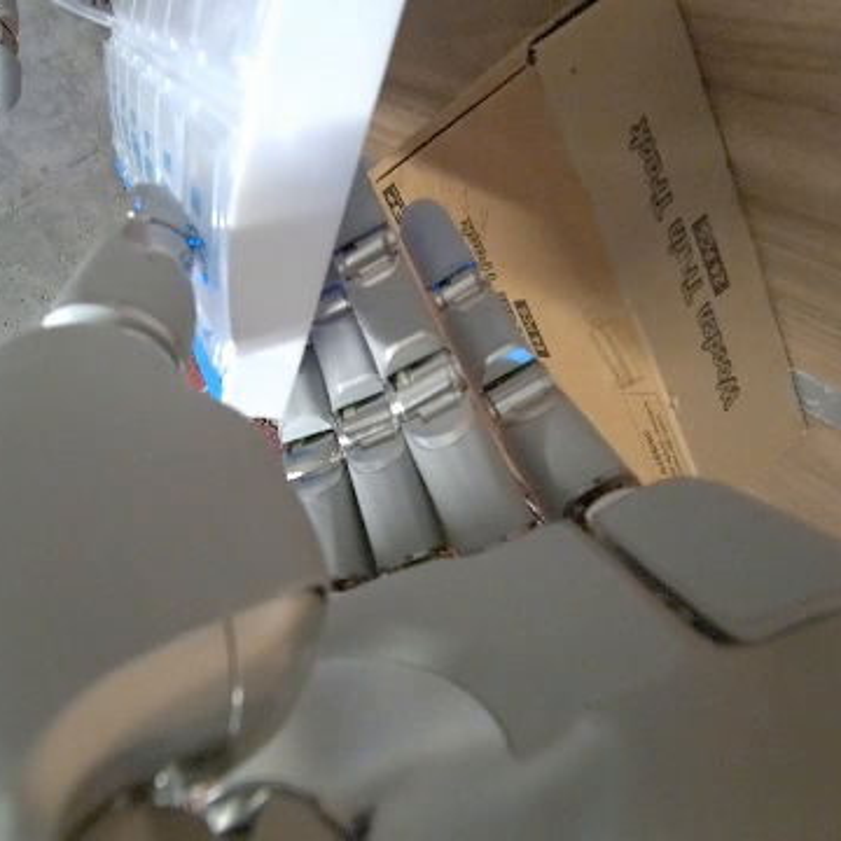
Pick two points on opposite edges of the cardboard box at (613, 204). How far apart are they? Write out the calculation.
Actual size ≈ 20.9 cm
Endpoints: (498, 67), (802, 431)
Apparent size = sqrt((802 - 498)^2 + (431 - 67)^2) = 474 px
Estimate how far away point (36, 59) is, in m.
0.69
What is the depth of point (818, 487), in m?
0.26
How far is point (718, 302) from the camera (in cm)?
21.9
